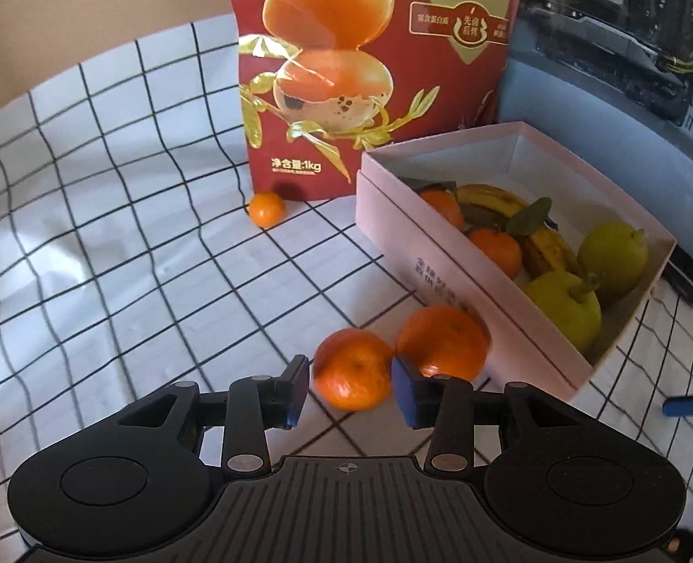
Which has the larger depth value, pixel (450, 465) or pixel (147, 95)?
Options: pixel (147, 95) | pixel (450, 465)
pixel (147, 95)
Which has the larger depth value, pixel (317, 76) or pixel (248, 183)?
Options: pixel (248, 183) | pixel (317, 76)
pixel (248, 183)
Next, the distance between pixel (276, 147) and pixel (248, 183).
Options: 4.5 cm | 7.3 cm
4.5 cm
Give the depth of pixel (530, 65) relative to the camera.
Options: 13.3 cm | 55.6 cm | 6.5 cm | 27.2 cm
27.2 cm
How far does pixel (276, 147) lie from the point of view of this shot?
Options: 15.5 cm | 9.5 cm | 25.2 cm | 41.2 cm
25.2 cm
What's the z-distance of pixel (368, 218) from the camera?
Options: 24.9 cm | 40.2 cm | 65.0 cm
24.9 cm
